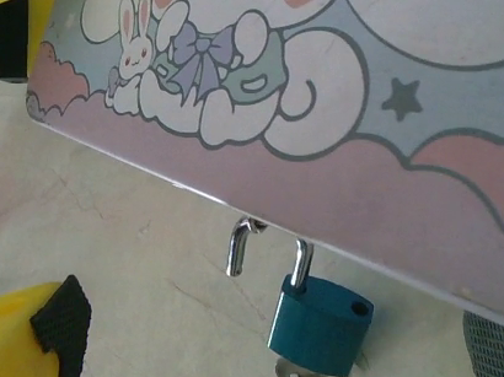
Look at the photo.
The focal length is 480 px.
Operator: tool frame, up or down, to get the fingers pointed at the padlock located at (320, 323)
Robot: Down
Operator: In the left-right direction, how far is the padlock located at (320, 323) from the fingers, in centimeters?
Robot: 1.3cm to the right
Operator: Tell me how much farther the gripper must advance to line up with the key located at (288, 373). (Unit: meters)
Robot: 0.033m
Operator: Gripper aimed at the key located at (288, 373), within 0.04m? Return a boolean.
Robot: False
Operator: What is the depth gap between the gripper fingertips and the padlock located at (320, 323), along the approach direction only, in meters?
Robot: 0.024m
